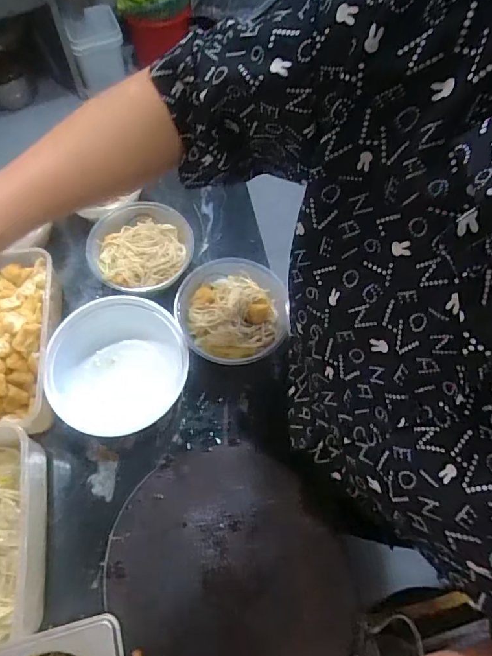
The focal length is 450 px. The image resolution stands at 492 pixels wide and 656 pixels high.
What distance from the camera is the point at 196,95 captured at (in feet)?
1.026

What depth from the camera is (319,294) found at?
0.333m

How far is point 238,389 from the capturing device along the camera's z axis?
1.940ft

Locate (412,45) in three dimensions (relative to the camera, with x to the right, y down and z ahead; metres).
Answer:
(0.081, -0.139, 0.218)

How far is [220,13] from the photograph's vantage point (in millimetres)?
1413

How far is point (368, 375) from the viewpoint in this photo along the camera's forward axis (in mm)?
330

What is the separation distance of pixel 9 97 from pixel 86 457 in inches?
64.22

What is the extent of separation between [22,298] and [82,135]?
0.987 ft

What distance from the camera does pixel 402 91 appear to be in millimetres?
233

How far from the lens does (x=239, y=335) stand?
1.823 feet

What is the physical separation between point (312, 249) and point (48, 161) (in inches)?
8.07

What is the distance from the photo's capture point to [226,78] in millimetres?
281

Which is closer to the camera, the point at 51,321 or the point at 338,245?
the point at 338,245

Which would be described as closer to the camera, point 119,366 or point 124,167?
point 124,167

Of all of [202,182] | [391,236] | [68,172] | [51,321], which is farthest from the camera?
[51,321]

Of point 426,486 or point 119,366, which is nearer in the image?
point 426,486

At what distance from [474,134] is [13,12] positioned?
1.583 m

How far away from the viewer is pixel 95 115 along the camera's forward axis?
323 millimetres

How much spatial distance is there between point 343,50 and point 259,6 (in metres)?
1.619

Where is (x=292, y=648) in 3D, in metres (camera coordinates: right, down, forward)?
(0.043, 0.313, 0.477)

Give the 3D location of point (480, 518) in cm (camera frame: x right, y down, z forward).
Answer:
(12.7, 10.3, 27.1)

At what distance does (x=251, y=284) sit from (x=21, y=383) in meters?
0.314

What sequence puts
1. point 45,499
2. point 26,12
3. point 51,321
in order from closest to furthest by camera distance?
1. point 45,499
2. point 51,321
3. point 26,12
